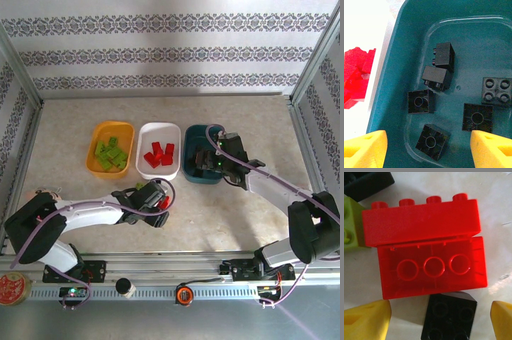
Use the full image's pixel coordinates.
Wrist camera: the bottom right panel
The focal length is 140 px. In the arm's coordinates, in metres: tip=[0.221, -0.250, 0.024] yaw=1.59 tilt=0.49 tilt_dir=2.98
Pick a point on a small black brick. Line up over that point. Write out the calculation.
Small black brick: pixel (449, 315)
Where the gripper would land: (440, 307)
Gap right in the picture ≈ 0.004 m
Gap up in the picture ≈ -0.003 m
Picture right, in the arm's axes = (cos(yaw), sin(yaw)) = (cos(1.59), sin(1.59)) = (-0.019, 1.000)
Picture up, in the arm's axes = (-sin(yaw), cos(yaw)) = (-1.000, -0.019)
Move = gap right · picture right + gap up · picture up = 0.004 · (-0.019, 1.000) + (-0.003) · (-1.000, -0.019) = (0.003, 0.004) m
Goal = tip + move = (0.221, -0.250) + (0.003, 0.004) = (0.224, -0.246) m
Length of the move = √(0.003² + 0.004²) = 0.005 m
Lined up to begin with (within 0.02 m)? 0.005 < 0.02, so yes
